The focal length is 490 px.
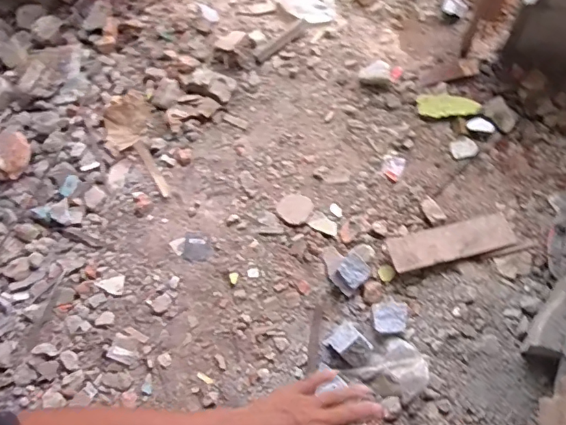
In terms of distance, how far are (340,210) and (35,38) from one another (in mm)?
1142

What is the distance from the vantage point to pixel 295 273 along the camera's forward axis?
135.5 centimetres

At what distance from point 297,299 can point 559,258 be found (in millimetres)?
685

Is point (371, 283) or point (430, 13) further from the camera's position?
point (430, 13)

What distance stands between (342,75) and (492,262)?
738 millimetres

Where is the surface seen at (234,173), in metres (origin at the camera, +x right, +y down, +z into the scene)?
(-0.142, -0.117, 1.478)

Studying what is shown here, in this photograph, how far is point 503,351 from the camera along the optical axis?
3.889 ft

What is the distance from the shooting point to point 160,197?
1472 mm

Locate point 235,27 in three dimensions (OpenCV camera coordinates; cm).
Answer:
(-15.6, -61.3, 165.3)

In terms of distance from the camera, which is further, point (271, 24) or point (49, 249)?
point (271, 24)

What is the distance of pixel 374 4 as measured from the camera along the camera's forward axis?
1647 mm

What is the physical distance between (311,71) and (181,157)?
0.498m

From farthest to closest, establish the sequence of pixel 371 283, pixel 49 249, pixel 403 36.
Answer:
pixel 403 36
pixel 49 249
pixel 371 283

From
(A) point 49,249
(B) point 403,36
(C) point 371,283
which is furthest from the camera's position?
(B) point 403,36

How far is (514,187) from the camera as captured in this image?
1355 millimetres

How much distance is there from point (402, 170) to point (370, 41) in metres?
0.485

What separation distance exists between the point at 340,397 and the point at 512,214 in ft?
3.361

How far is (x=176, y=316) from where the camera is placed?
4.407ft

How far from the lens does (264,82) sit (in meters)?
1.569

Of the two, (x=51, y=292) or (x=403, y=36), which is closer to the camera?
(x=51, y=292)

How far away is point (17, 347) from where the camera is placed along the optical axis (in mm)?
1340

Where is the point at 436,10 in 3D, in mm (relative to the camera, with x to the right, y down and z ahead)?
(508, -666, 1624)

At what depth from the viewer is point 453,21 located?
162.2 centimetres
